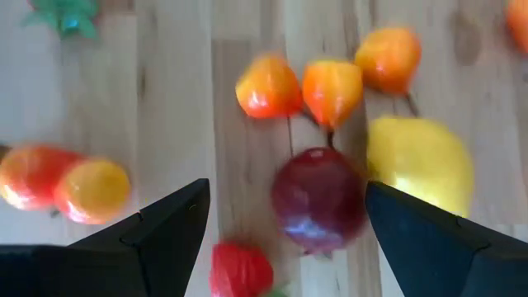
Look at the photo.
Q: Work out how far the gripper fingertips are from the yellow lemon. I need it in cm. Round it. Don't use digits.
A: Six centimetres
Q: Find the gripper displacement, left-right and up-down in the camera view, that aligns it with the red strawberry. I need it in cm. Round it. Don't use digits.
A: Two centimetres left and four centimetres down
Q: Relative to where the hand is now, is the dark-red plum left or right?
A: Right
Q: What's the z-distance of the dark-red plum from the camera (cm)? Round it. Don't use digits.
A: Eleven centimetres
